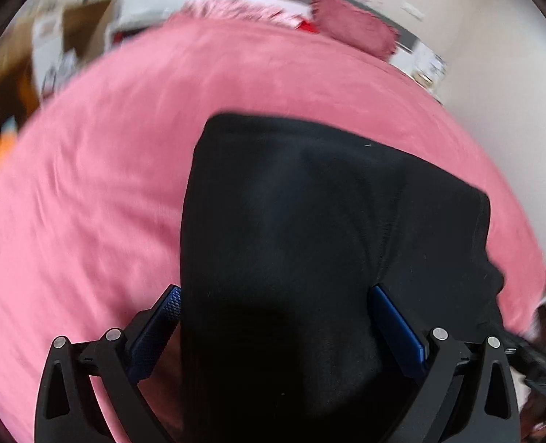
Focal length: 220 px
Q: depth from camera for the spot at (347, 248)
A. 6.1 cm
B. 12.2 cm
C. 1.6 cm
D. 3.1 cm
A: B.
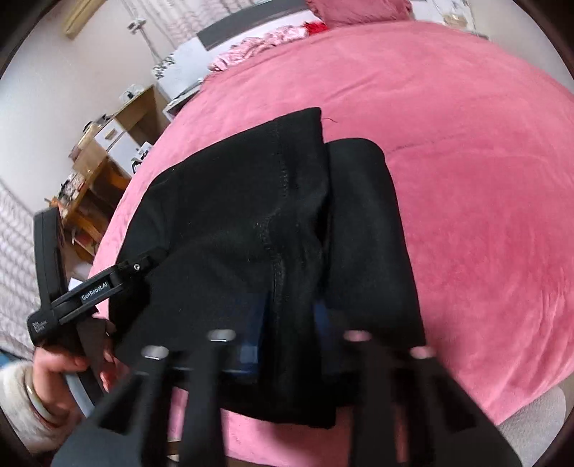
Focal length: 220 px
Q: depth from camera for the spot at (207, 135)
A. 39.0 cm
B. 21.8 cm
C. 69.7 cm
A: A.
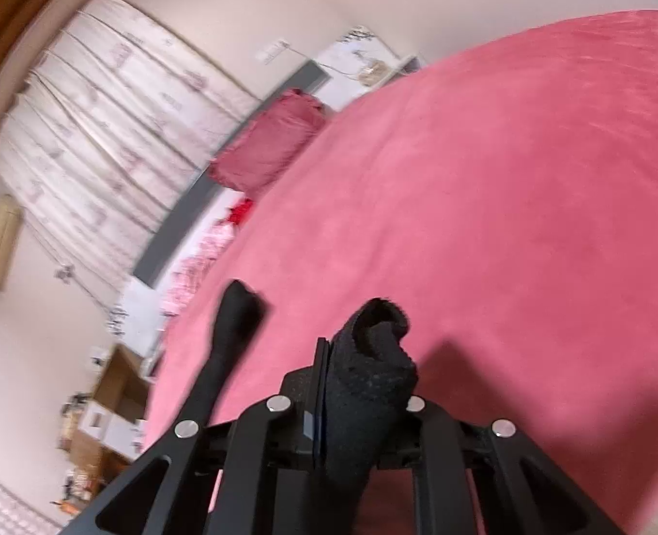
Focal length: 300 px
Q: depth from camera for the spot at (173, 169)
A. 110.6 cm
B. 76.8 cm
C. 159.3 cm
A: C.
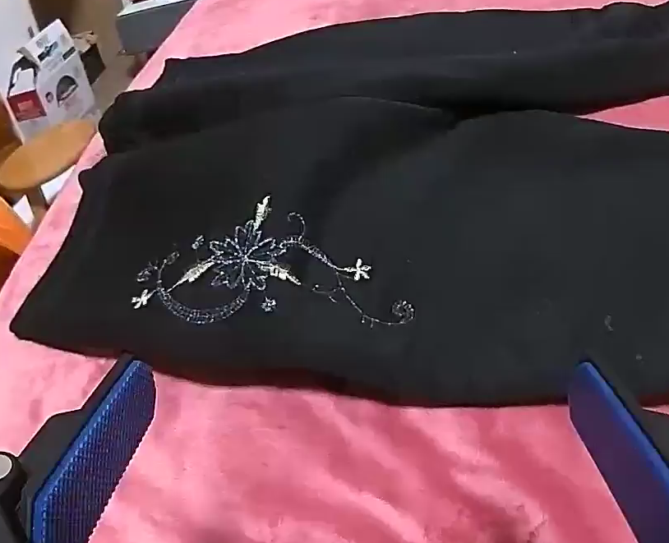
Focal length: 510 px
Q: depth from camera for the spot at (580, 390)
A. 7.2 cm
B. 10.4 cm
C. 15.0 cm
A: B.
